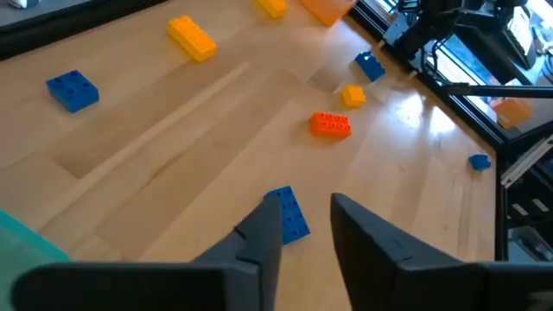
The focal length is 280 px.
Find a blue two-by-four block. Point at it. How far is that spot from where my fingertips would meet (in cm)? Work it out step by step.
Where the fingertips would meet: at (304, 207), depth ~ 11.0 cm
Blue two-by-four block: at (367, 61), depth ~ 59.0 cm
Ahead = object depth - fingertip depth = 59.0 - 11.0 = 48.0 cm
Right of the fingertips ~ 17.8 cm
Down from the fingertips ~ -22.4 cm
Distance = sqrt(ahead**2 + right**2 + down**2) = sqrt(48.0**2 + 17.8**2 + (-22.4)**2) = 55.9 cm
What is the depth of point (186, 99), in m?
0.367
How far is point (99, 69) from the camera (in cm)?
33.0
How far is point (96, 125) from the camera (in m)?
0.301
